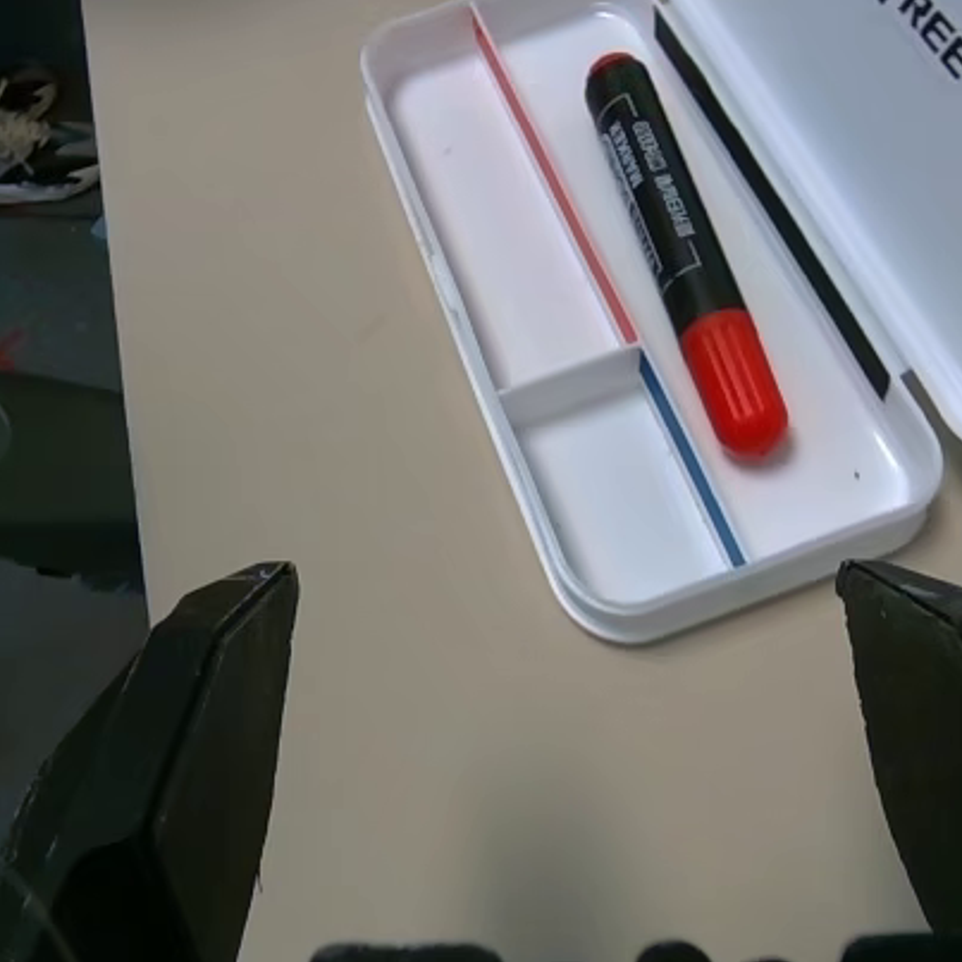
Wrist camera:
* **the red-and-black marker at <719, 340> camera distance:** 21.6 cm
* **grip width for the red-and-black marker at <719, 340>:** 1.7 cm
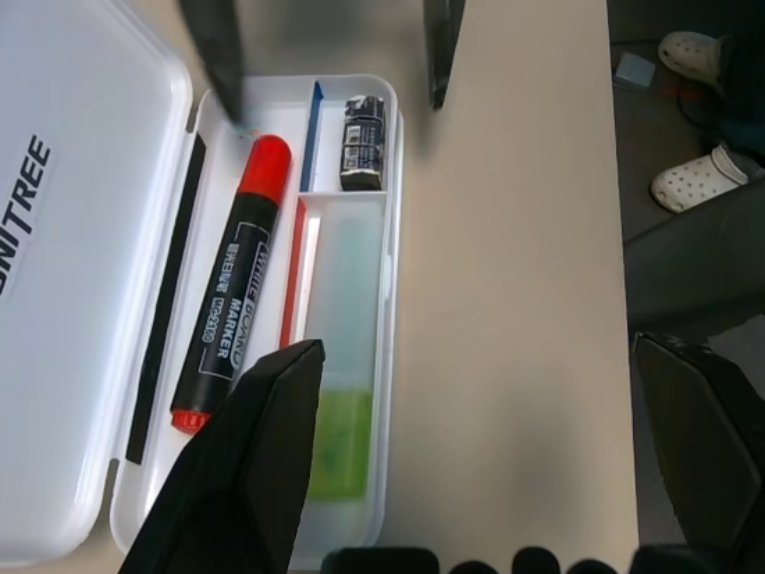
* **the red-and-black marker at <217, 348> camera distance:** 19.4 cm
